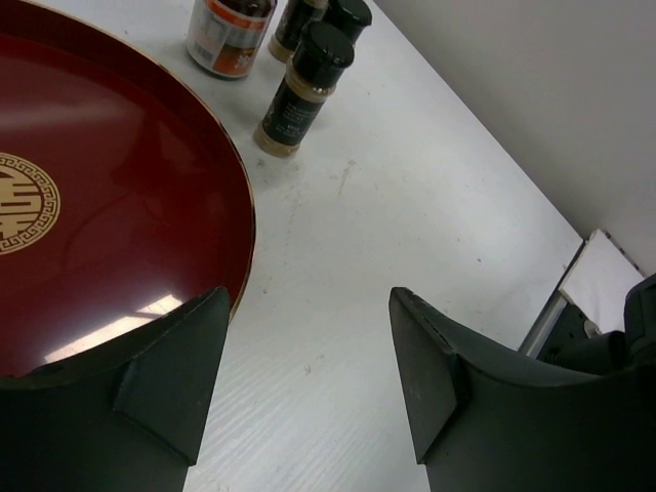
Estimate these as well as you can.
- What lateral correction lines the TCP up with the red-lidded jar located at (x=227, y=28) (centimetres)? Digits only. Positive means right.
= -7.0
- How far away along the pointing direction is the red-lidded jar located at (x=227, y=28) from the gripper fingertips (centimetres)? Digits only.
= 25.9
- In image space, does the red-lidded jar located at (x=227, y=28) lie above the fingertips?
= yes
